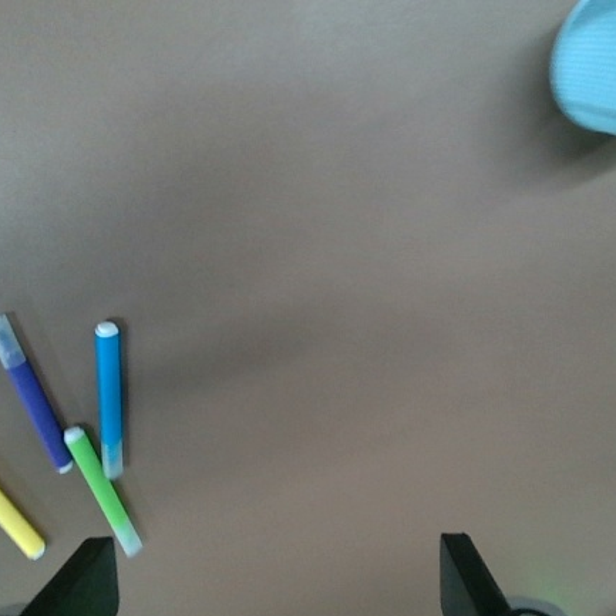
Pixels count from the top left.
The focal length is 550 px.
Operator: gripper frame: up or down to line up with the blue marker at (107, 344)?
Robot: Up
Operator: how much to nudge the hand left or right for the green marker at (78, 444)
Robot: Left: 6.5 inches
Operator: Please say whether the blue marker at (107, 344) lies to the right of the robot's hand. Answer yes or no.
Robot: No
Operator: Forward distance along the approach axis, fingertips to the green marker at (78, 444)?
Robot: 9.8 inches
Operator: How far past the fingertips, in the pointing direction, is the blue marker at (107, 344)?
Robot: 8.6 inches
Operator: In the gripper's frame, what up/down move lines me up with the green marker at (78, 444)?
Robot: Down: 1.8 inches
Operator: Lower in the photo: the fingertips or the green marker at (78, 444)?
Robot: The fingertips
